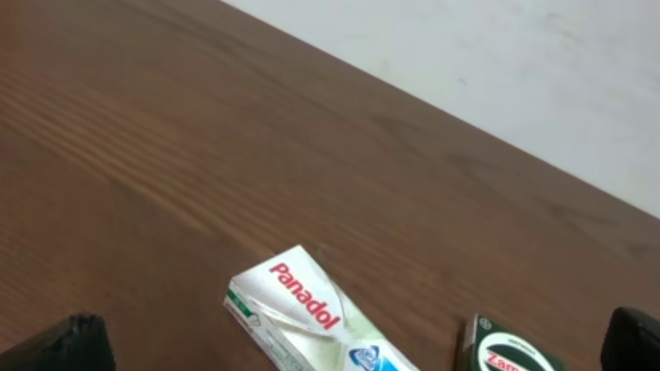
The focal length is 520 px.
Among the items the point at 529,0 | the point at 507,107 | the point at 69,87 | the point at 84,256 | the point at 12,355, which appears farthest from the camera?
the point at 507,107

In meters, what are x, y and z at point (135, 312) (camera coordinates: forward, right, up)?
(0.276, -0.100, -0.066)

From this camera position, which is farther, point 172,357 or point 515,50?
point 515,50

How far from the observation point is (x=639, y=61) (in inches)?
20.09

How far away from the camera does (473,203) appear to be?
0.473m

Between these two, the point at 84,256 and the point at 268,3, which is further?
the point at 268,3

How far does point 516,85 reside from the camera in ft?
1.840

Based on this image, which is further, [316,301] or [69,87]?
[69,87]

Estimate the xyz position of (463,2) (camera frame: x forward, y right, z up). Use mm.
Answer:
(533, 141, 194)

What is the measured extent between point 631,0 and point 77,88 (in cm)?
50.6

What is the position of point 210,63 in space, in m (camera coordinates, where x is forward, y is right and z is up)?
(0.500, -0.115, 0.119)

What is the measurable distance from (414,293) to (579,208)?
0.275m

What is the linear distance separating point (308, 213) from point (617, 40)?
0.370 m

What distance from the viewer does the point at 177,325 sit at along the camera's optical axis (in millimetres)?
279

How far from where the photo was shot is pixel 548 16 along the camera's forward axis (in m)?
0.515

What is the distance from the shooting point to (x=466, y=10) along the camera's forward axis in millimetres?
536

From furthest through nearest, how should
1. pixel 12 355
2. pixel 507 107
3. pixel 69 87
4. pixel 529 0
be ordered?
1. pixel 507 107
2. pixel 529 0
3. pixel 69 87
4. pixel 12 355

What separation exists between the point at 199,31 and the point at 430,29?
9.76 inches

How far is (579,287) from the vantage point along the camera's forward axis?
0.432 metres

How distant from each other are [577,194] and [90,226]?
0.484 metres

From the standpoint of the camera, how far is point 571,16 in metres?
0.509

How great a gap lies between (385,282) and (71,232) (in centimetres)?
19.7

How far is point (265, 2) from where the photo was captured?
60.2cm
